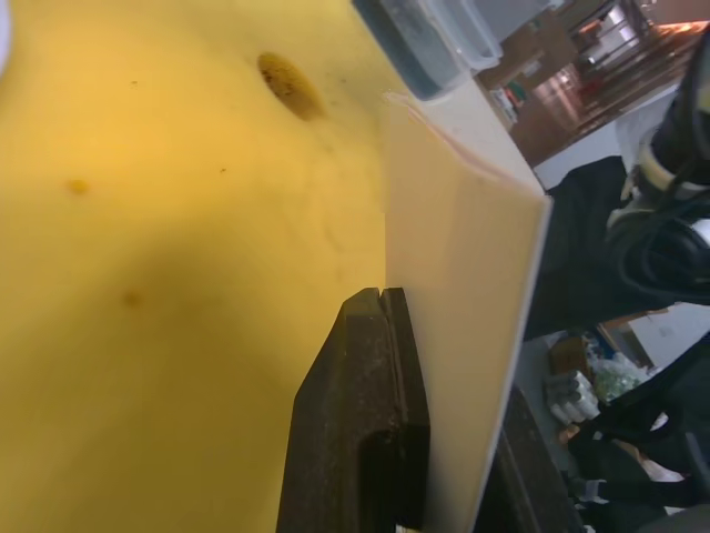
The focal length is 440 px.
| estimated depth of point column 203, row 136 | 17 cm. |
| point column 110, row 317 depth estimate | 12 cm. |
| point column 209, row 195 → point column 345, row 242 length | 7 cm. |
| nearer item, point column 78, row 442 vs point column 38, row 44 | Point column 78, row 442. |
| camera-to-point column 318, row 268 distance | 18 cm. |
